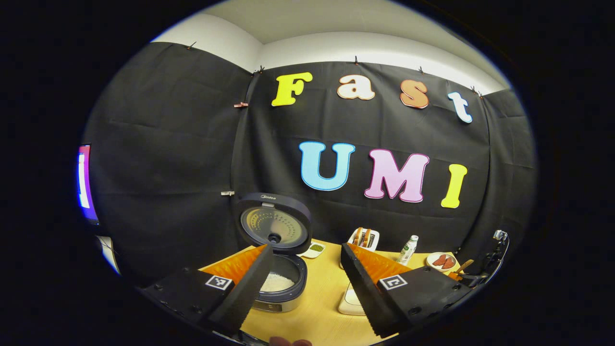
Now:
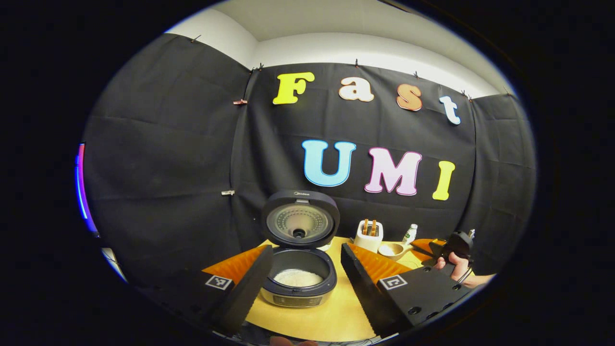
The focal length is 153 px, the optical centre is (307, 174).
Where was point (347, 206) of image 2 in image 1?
[345, 212]
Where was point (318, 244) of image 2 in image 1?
[296, 251]
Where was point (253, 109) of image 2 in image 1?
[253, 111]
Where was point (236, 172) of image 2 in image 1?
[236, 173]
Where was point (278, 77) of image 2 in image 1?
[277, 78]
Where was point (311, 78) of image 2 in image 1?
[309, 78]
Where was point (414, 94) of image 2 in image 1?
[420, 91]
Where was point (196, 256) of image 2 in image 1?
[192, 252]
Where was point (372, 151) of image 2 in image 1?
[372, 153]
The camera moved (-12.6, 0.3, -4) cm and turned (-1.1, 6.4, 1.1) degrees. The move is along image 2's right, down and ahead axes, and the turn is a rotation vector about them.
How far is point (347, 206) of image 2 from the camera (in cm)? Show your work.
In image 1: (345, 212)
Lens distortion: too large to triangulate
Depth by eye ≈ 94.4 cm
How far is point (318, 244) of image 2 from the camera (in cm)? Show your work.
In image 1: (296, 251)
Lens distortion: too large to triangulate
Depth by eye ≈ 48.9 cm
